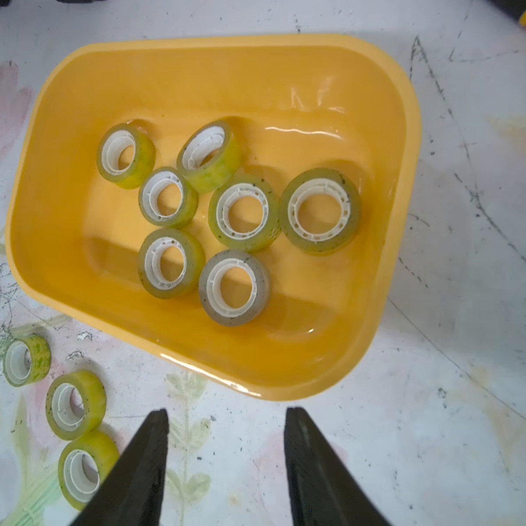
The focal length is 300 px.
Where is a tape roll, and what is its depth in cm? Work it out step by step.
Position in the image: (71, 421)
Opposite edges: (47, 417), (104, 389)
Size in pixels = √((104 − 47)² + (417 − 389)²) = 64 px
Actual size ≈ 5.3 cm
Depth = focal length × actual size / size in pixels = 300 × 5.3 / 64 = 24.8 cm
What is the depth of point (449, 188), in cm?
17.3
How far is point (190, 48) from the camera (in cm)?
17.1
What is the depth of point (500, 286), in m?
0.16
